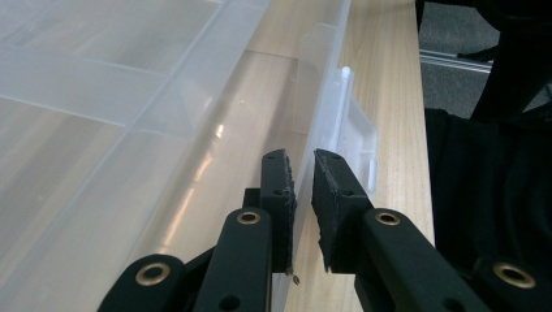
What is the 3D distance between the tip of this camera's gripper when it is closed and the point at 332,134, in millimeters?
20

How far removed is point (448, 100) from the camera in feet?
3.534

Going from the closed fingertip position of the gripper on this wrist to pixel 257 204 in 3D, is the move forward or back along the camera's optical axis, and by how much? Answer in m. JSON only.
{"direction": "back", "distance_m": 0.028}

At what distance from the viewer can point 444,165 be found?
310 millimetres

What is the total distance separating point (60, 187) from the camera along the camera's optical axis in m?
0.213

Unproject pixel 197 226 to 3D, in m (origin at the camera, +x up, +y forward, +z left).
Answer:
(-0.051, 0.199, 0.055)

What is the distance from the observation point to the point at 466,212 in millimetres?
272

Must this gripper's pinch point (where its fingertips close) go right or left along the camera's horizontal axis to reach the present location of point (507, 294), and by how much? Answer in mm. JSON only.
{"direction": "right", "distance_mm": 31}

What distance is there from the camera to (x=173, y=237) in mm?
195

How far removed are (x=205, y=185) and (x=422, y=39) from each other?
1386 millimetres

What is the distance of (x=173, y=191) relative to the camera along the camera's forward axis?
21.2cm

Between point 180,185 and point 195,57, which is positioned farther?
point 195,57

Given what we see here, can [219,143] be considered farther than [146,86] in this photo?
No

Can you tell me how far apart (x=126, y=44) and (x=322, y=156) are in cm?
29.5

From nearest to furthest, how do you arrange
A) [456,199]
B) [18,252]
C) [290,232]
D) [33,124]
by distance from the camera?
[290,232] < [18,252] < [33,124] < [456,199]

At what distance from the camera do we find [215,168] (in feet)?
0.734

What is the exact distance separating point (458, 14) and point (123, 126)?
1.664m

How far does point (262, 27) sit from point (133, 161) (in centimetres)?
20.5

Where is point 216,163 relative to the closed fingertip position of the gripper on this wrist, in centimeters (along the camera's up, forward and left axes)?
(0.0, 11.4, 5.7)

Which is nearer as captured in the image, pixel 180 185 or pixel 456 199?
pixel 180 185

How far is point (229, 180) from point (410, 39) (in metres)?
0.256

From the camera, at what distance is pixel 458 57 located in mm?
1202

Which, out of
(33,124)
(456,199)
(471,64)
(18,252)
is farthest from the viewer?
(471,64)

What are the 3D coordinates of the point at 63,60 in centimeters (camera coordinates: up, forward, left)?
(9.6, 28.3, 21.5)

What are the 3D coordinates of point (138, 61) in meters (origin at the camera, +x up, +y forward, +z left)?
(0.096, 0.286, 0.139)

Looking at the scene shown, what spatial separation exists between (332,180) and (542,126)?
34.6 cm

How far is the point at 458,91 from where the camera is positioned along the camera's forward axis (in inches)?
43.41
